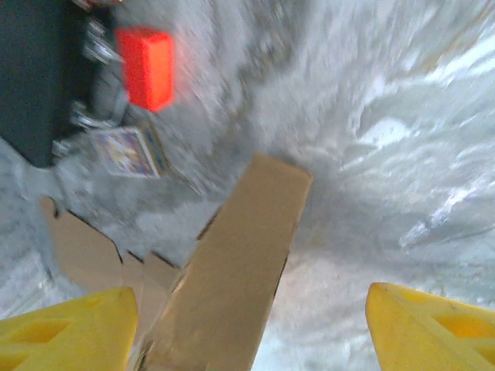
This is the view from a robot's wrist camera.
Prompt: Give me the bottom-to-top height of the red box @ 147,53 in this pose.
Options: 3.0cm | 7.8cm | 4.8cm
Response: 3.0cm

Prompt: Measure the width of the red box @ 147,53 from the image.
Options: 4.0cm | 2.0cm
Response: 4.0cm

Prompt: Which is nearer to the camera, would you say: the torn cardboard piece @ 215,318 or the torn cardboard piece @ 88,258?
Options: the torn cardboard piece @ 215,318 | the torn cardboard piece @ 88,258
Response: the torn cardboard piece @ 215,318

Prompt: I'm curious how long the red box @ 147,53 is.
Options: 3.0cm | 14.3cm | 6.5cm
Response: 6.5cm

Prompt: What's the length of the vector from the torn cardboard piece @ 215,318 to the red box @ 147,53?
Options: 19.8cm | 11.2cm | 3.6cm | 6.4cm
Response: 19.8cm

